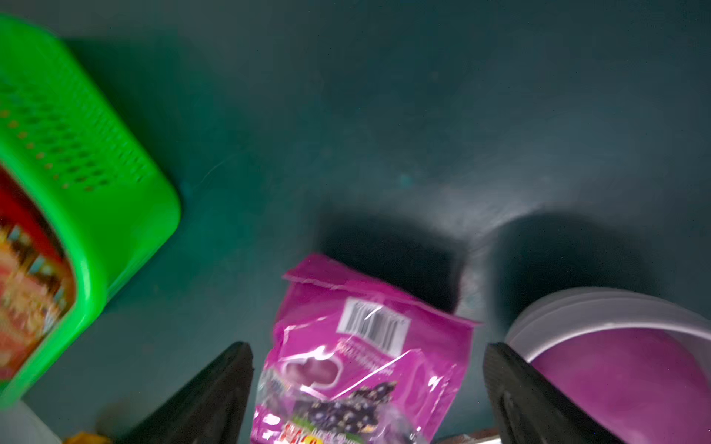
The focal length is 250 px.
### How far ahead along the tool axis is the purple bag at column 364, row 373 from the TCP? (in millimetres) A rough figure will do. Number only.
36

### How far ahead along the tool axis is the basket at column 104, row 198 from the TCP? (in millimetres) A rough figure will do. Number only.
94

### What translation, sideways and vertical only, points the jaws at the basket? (in millimetres) A rough figure will do. Number only. Positive means right and up.
(-176, 23)

### In the wrist camera image, what side-to-side and up-down translation aligns the tool tip with the purple bag at column 364, row 373? (in millimetres) A rough figure will do. Number only. Positive means right and up.
(2, -62)

